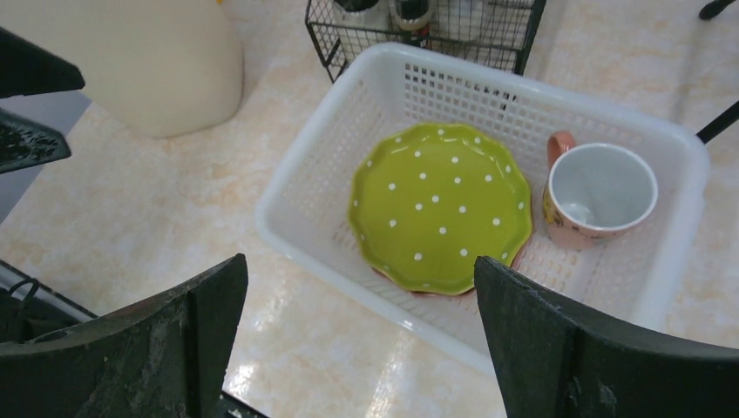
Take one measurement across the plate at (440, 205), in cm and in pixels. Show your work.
Real size ≈ 19.2 cm
Opposite edges: (359, 248), (518, 169)
Apparent size = sqrt((518 - 359)^2 + (248 - 169)^2) = 178 px
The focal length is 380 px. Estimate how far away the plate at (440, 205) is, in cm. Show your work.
Distance from the camera = focal length * real size / apparent size = 380 * 19.2 / 178 = 41.0 cm
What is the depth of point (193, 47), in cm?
45.3
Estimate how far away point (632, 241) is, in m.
0.333
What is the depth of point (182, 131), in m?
0.577
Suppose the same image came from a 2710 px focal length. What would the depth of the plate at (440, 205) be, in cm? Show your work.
Distance from the camera = focal length * real size / apparent size = 2710 * 19.2 / 178 = 292.3 cm
